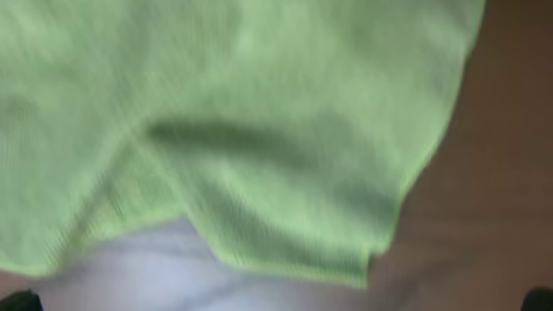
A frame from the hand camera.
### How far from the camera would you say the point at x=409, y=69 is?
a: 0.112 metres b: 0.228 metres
b

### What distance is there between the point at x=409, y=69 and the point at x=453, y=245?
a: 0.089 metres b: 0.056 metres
a

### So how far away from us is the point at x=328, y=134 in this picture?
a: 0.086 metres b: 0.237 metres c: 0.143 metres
b

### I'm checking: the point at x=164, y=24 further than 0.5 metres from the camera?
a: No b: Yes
a

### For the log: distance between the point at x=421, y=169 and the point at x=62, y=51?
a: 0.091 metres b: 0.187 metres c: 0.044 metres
b

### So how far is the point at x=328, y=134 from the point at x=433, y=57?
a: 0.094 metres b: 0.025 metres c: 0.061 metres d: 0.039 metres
c

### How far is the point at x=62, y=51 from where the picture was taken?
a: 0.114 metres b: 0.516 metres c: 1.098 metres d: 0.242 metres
d

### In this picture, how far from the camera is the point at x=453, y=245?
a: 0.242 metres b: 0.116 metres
a

